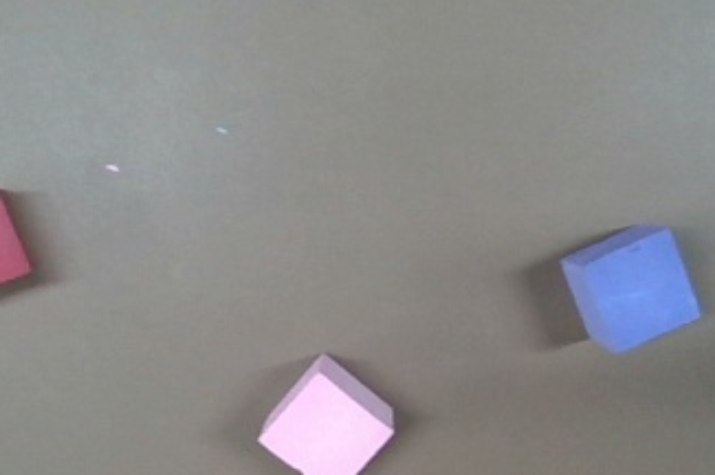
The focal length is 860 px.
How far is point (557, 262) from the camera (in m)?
0.583
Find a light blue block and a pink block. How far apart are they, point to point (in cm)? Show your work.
Light blue block: at (632, 286), depth ≈ 52.7 cm
Pink block: at (333, 421), depth ≈ 53.8 cm
Gap in the image plane ≈ 20.3 cm
Depth gap = 53.8 - 52.7 = 1.1 cm
Distance = √(gap in the image plane² + depth gap²) = √(20.3² + 1.1²) = 20.3 cm
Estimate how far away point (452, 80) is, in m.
0.559
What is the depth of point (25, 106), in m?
0.556
